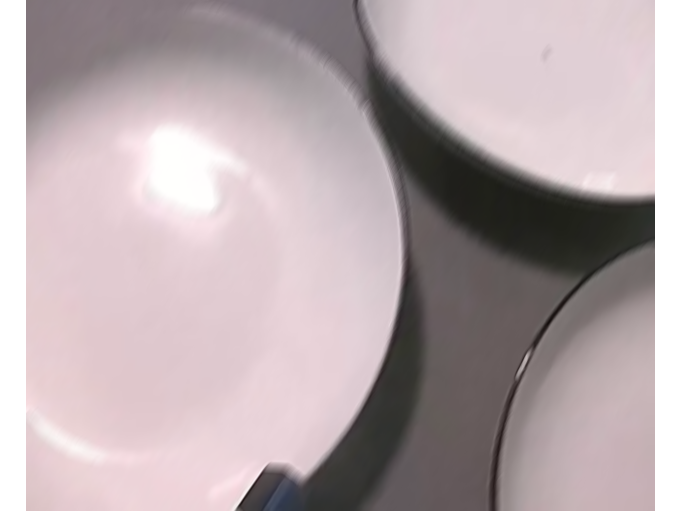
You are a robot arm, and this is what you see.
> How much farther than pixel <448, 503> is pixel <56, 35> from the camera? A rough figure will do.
0.05 metres
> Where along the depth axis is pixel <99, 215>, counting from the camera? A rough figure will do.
0.19 metres
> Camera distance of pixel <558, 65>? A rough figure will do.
0.22 metres
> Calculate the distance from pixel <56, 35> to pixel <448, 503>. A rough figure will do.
0.24 metres
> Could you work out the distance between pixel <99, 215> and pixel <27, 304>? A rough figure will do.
0.04 metres
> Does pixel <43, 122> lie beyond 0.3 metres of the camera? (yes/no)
no
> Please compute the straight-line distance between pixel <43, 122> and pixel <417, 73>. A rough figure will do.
0.14 metres
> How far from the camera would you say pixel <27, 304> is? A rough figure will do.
0.18 metres
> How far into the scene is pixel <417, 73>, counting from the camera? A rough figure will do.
0.21 metres
